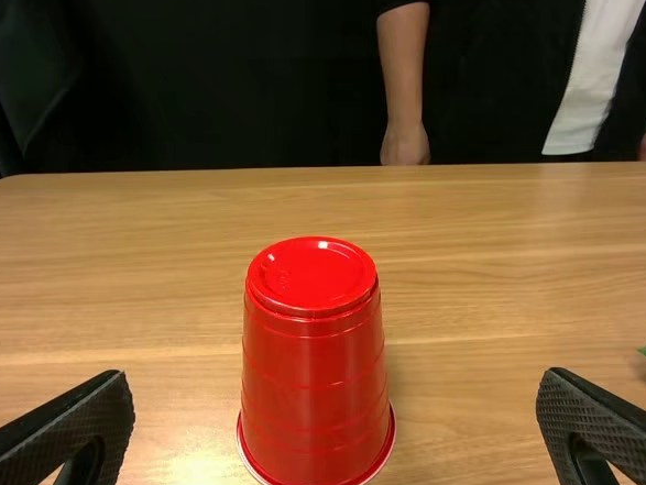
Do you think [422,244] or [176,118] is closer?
[422,244]

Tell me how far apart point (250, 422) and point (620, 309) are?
0.315 meters

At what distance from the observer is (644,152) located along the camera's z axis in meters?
0.720

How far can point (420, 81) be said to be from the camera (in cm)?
62.0

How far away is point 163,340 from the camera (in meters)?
0.322

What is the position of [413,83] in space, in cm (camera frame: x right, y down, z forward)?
(12.8, -22.7, 61.1)

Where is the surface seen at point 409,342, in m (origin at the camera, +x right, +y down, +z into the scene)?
(0.065, 0.075, 0.319)

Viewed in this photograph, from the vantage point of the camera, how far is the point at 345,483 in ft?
0.733

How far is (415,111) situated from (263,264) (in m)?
0.495

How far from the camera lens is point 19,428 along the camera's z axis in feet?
0.205

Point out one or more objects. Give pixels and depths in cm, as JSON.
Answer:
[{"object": "black backdrop", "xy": [173, 74], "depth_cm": 59.7}]

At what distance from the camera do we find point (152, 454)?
0.243m

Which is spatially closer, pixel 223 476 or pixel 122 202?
pixel 223 476

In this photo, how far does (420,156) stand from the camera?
65.3 cm

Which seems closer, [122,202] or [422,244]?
[422,244]

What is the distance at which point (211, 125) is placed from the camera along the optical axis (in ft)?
2.094

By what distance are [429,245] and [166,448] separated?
0.976ft

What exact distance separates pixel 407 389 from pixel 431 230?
0.220 meters
